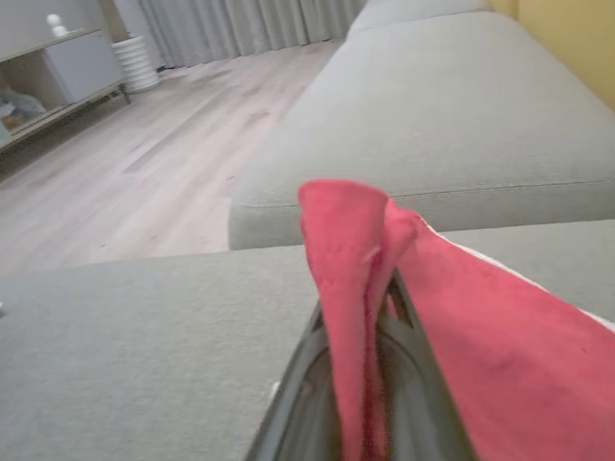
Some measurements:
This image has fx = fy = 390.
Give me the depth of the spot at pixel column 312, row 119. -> That's 0.644 m.
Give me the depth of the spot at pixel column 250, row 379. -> That's 0.232 m.
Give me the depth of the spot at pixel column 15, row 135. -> That's 2.125 m.
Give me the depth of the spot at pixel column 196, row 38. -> That's 3.532 m.
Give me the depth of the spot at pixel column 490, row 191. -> That's 0.416 m.
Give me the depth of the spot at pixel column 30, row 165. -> That's 2.203 m.
